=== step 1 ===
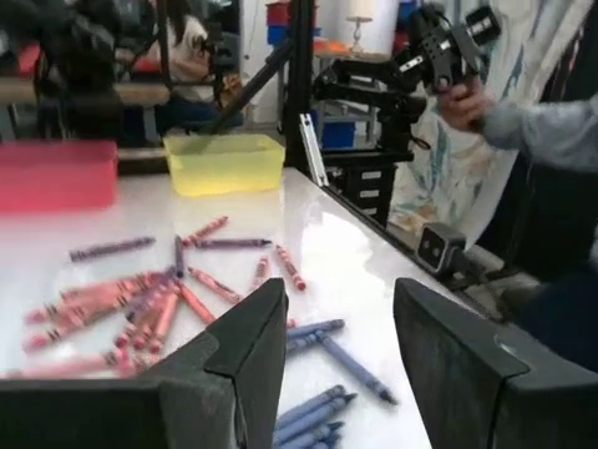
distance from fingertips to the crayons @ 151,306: 0.31m
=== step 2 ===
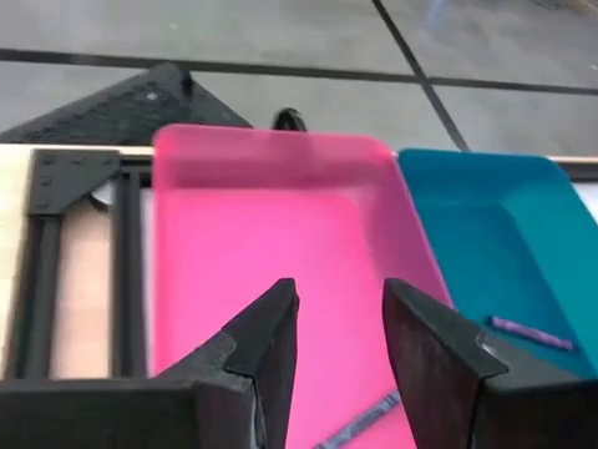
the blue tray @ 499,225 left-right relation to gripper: right
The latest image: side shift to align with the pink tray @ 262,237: 0.04m to the left
